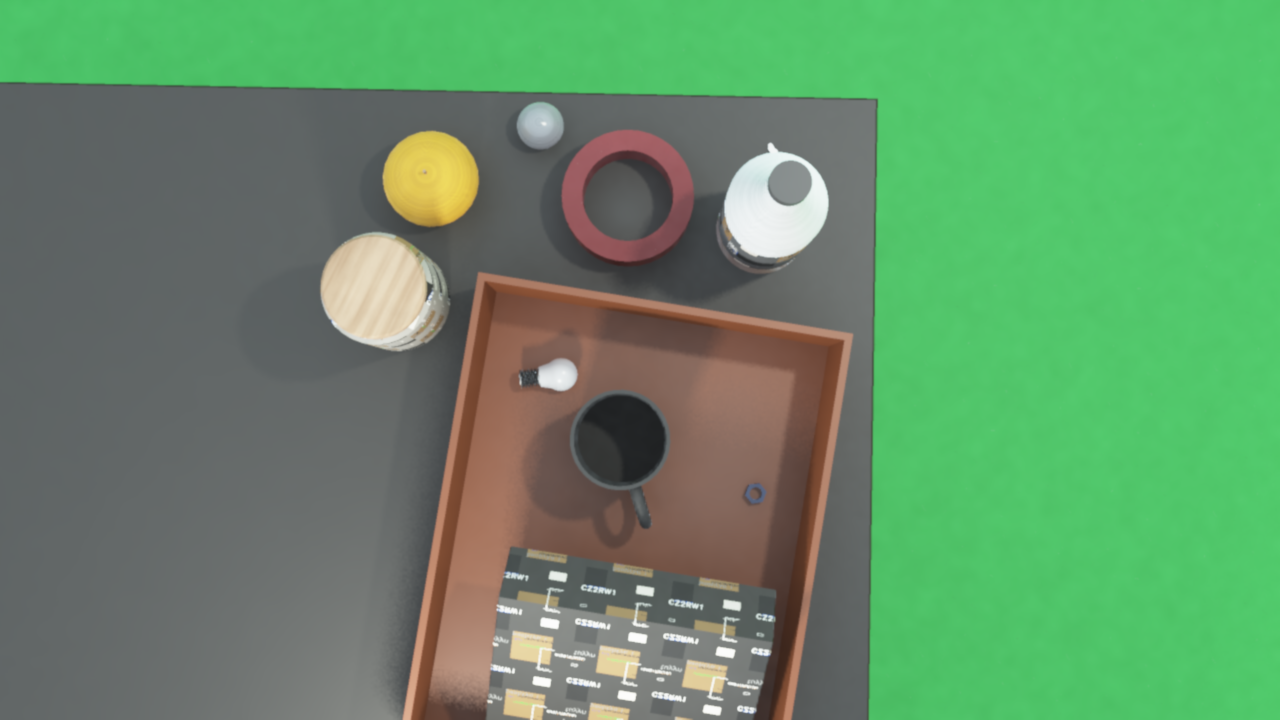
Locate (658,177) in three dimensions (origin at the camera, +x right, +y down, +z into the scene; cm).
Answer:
(1.6, -15.7, 150.7)

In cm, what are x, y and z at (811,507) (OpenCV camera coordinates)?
(13.9, 12.0, 142.2)

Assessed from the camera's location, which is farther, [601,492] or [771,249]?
[601,492]

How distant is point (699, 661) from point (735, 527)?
16.6 cm

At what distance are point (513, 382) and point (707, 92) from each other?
763 millimetres

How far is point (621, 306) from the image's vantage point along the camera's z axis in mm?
1422

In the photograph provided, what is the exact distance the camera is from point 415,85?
7.052ft

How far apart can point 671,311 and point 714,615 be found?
0.24m

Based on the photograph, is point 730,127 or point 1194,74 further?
point 1194,74

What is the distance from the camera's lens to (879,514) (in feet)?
6.99

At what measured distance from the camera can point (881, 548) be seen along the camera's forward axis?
6.987 ft

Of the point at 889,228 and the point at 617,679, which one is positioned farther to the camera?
the point at 889,228

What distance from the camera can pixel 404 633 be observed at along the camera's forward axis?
149.3 cm

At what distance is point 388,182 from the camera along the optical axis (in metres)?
1.45

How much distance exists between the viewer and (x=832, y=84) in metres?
2.15

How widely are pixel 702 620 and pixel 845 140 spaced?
441 millimetres

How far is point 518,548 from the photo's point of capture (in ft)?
4.53
